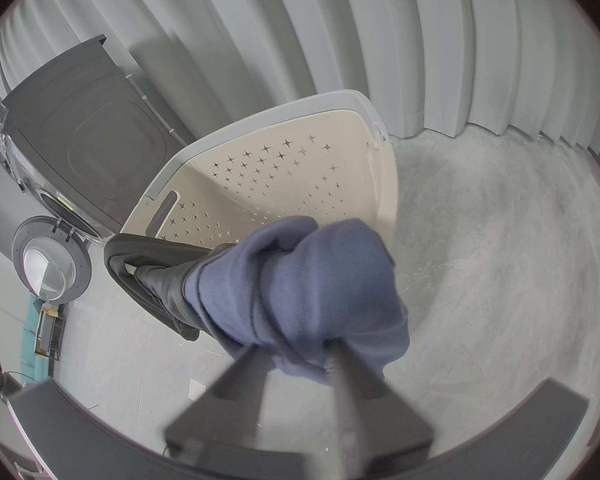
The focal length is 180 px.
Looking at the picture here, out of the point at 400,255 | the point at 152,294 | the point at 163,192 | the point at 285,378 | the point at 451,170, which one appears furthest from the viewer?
the point at 451,170

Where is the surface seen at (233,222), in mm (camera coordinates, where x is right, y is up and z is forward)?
(-171, 45, 448)

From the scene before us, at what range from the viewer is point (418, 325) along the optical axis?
1.038 ft

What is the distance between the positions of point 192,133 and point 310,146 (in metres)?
0.682

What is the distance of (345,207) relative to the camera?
1.178 ft

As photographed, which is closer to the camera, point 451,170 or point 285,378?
point 285,378

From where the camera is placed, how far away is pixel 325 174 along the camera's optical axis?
0.302 m

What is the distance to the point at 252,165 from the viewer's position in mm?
318

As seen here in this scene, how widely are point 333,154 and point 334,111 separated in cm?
6.7

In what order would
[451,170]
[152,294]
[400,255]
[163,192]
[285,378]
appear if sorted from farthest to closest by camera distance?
[451,170]
[400,255]
[285,378]
[163,192]
[152,294]

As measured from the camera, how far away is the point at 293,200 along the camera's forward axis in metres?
0.382

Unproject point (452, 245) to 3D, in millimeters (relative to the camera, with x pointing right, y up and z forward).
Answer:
(377, -14, 369)

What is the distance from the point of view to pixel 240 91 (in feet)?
1.732

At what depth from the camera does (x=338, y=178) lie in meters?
0.302

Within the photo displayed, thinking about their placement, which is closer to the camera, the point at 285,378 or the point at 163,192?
the point at 163,192

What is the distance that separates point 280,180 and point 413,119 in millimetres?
583

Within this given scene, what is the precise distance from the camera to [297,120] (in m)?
0.231

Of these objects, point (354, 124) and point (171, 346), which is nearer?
point (354, 124)

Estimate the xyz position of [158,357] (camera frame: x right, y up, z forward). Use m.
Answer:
(-0.507, -0.429, 0.475)

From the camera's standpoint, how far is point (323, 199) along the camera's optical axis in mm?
357

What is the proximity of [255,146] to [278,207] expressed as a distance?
0.159m

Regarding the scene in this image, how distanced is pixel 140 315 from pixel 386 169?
101.2cm

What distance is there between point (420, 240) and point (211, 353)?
63.9cm
